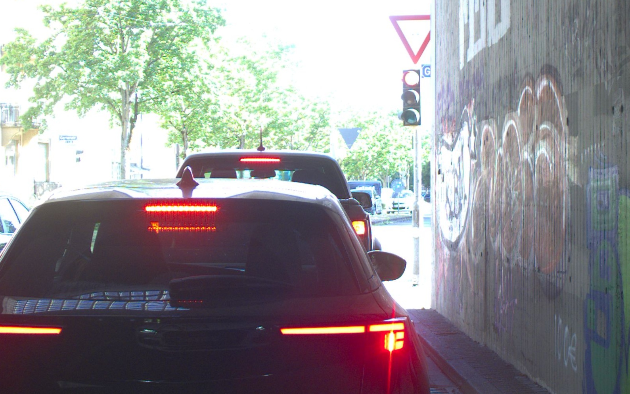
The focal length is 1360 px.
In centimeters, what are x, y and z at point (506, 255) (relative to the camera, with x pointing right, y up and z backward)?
(162, -49, -1152)

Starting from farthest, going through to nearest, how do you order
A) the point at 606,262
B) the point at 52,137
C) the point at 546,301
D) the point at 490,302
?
the point at 52,137
the point at 490,302
the point at 546,301
the point at 606,262

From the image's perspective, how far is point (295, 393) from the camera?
4.33 m

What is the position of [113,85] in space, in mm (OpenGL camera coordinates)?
(-7995, 4395, -53873)

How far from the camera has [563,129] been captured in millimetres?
8936

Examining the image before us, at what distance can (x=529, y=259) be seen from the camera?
10.3 m

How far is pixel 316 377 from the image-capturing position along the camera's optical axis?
4.30m

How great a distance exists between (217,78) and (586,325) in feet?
165

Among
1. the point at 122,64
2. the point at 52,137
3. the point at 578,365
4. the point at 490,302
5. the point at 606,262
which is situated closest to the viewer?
the point at 606,262

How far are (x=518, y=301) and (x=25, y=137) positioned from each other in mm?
53309

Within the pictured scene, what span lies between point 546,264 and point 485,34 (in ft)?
11.7

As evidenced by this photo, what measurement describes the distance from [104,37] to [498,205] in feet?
145

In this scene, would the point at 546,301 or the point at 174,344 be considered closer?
the point at 174,344

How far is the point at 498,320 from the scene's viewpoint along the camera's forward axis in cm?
1184

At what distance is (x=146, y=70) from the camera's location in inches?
2112

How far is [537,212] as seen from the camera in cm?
1001

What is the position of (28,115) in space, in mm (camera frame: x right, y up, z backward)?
(-13446, 3787, -63821)

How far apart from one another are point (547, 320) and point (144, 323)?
5.85 meters

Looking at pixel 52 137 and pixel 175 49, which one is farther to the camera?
pixel 52 137

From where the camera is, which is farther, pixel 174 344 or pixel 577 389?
pixel 577 389

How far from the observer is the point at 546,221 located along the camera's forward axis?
9731mm

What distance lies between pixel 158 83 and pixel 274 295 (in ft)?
181

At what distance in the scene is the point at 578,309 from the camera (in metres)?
8.67
